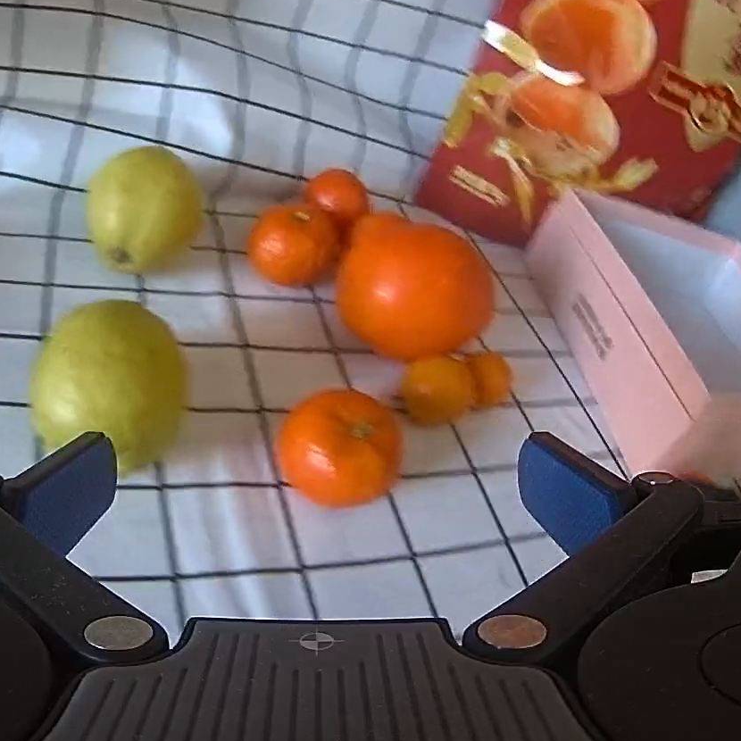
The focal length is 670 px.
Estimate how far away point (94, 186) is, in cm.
31.2
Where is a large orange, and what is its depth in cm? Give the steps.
Position in the image: (413, 287)
Edge pixels: (337, 305), (491, 276)
Size in the image = sqrt((491 - 337)^2 + (305 - 276)^2) = 157 px
Physical size ≈ 7.6 cm
Depth = focal length * physical size / size in the image = 670 * 7.6 / 157 = 32.4 cm
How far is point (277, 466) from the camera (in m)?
0.267
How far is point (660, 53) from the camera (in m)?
0.386
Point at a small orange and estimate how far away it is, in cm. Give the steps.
Position in the image: (295, 242)
Edge pixels: (261, 275), (324, 212)
Size in the image = sqrt((324 - 261)^2 + (275 - 212)^2) = 89 px
Physical size ≈ 4.7 cm
Depth = focal length * physical size / size in the image = 670 * 4.7 / 89 = 35.4 cm
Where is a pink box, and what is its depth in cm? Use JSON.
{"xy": [736, 407], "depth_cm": 28.6}
